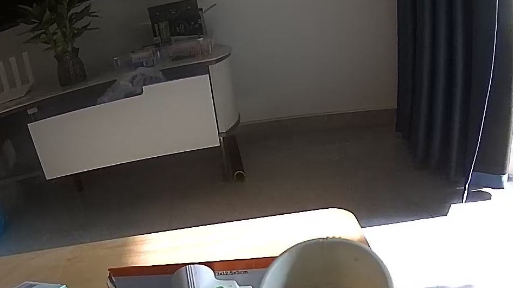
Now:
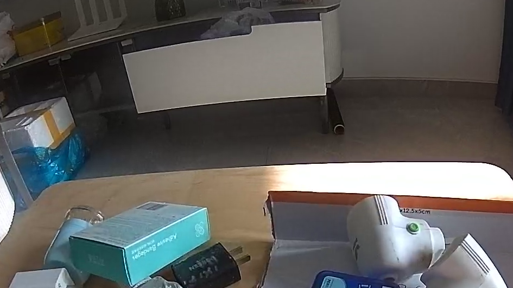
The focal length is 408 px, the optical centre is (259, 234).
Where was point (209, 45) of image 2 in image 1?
[105, 108]
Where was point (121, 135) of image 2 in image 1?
[36, 200]
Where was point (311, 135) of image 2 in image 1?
[212, 185]
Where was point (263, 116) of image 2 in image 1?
[167, 170]
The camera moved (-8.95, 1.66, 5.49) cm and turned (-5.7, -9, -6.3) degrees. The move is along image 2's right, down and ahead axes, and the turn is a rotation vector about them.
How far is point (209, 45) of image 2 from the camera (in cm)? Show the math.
In image 1: (105, 108)
Lens distortion: too large to triangulate
Depth by eye ≈ 104.5 cm
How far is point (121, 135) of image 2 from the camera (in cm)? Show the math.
In image 1: (36, 200)
Lens distortion: too large to triangulate
Depth by eye ≈ 152.3 cm
